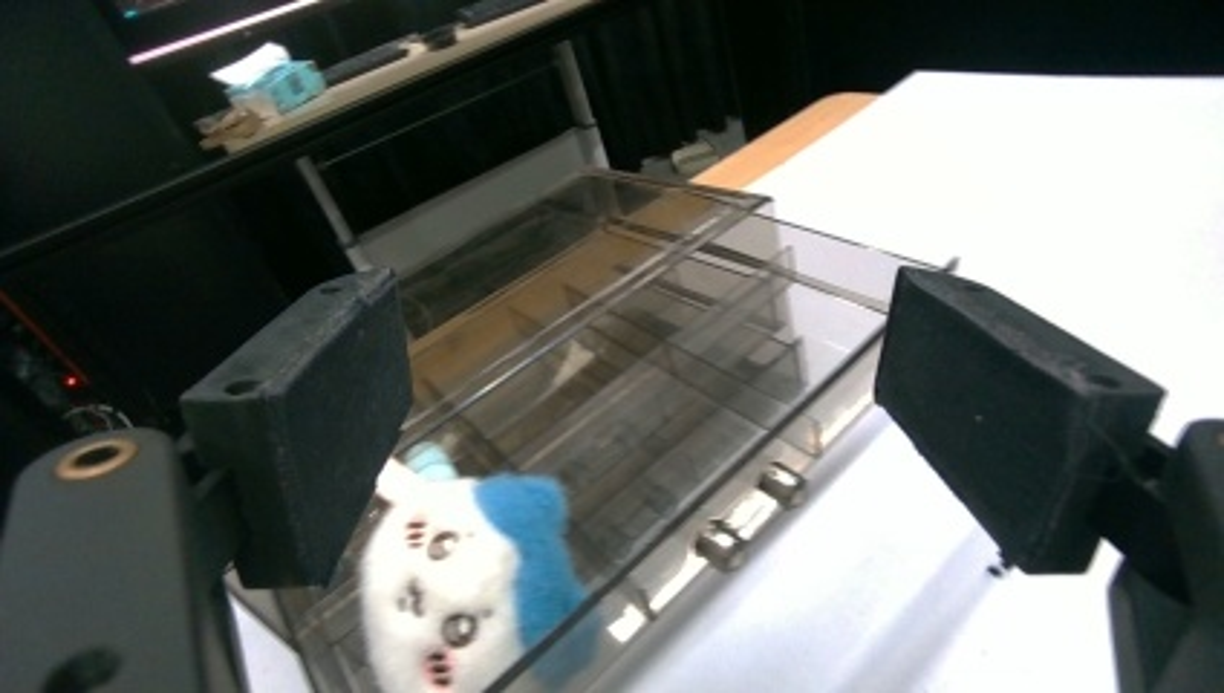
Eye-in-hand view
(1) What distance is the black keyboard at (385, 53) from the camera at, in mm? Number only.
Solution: 1321
